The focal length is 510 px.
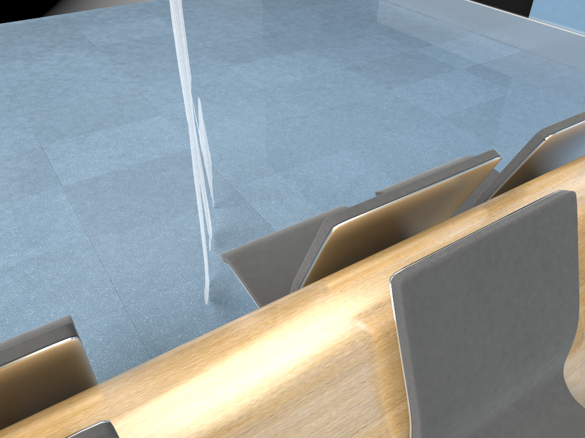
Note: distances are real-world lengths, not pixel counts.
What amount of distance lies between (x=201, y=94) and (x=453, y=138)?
1.71m

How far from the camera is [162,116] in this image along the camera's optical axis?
3.24m

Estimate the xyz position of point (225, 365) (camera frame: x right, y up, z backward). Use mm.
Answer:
(-109, -241, -830)

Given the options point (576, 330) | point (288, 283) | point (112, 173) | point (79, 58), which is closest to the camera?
point (576, 330)

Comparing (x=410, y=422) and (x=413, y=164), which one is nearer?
(x=410, y=422)

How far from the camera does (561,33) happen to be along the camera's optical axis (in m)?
3.92

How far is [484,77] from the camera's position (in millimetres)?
3760

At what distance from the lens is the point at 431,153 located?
9.50 feet

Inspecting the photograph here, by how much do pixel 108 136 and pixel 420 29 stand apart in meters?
3.04

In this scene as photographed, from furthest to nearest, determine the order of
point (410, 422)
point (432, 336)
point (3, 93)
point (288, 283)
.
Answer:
1. point (3, 93)
2. point (288, 283)
3. point (410, 422)
4. point (432, 336)

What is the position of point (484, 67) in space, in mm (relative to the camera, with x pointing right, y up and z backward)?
(1486, 1181, -3928)

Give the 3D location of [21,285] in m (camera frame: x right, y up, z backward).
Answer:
(-1.10, -0.27, -2.06)

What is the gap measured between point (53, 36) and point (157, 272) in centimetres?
332

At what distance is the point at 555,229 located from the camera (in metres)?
1.03

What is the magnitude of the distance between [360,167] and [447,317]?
192 cm

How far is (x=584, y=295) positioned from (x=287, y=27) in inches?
157

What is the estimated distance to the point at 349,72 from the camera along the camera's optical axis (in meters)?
3.82

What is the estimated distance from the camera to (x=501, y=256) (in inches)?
37.7

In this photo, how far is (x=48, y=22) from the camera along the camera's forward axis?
473cm

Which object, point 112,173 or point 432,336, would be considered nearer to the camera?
point 432,336

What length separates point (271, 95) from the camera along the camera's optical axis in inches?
138

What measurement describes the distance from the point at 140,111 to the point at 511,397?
285 centimetres

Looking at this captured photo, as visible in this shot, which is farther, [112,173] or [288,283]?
[112,173]
